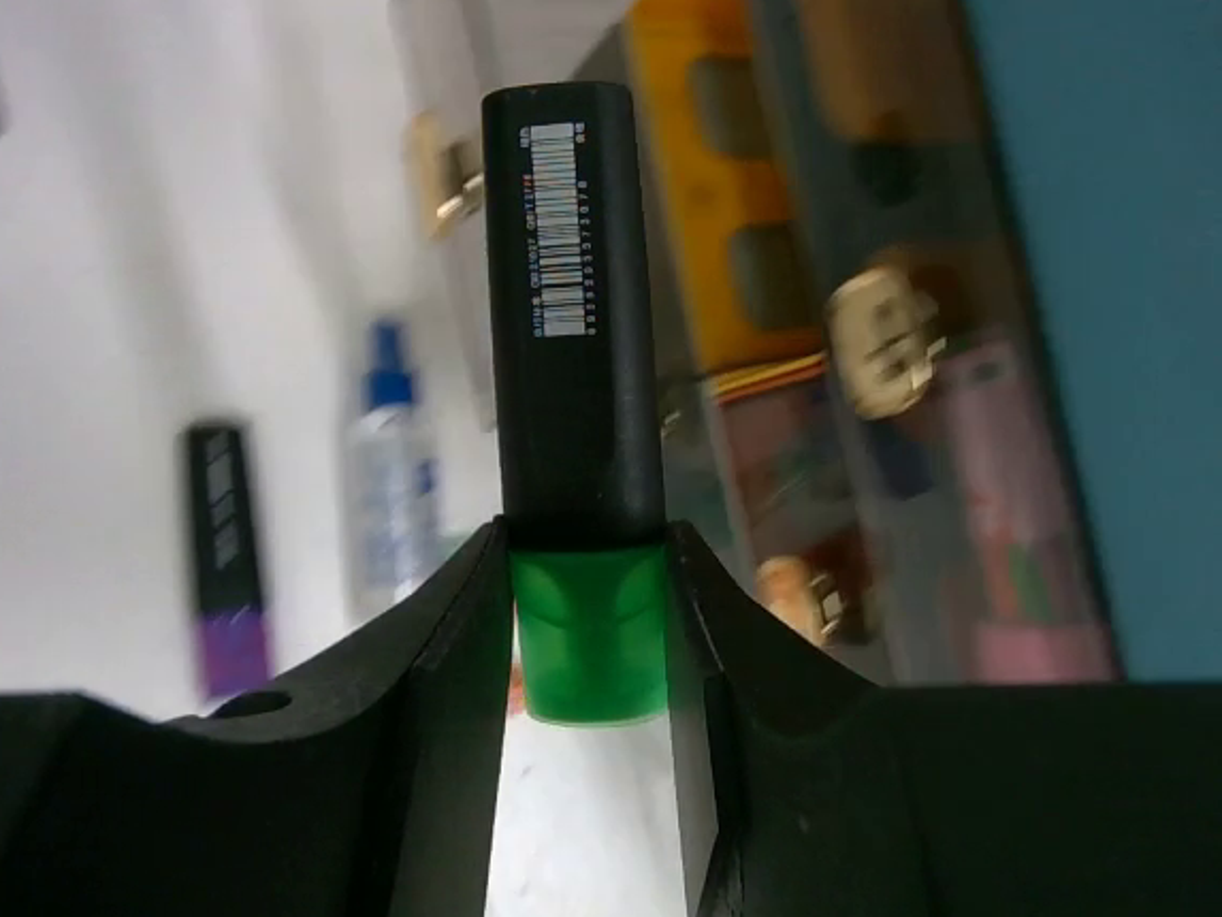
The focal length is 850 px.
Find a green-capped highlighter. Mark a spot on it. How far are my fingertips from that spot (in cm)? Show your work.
Where the fingertips would meet: at (591, 539), depth ≈ 14.9 cm
Green-capped highlighter: at (566, 222), depth ≈ 12.9 cm
Forward = object depth − fingertip depth = 12.9 − 14.9 = -2.0 cm
Right of the fingertips ≈ -0.3 cm
Down from the fingertips ≈ -5.1 cm
Total distance = √(forward² + right² + down²) = √((-2.0)² + (-0.3)² + (-5.1)²) = 5.5 cm
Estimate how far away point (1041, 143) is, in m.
0.214
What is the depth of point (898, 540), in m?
0.266
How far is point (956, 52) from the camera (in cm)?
21.8
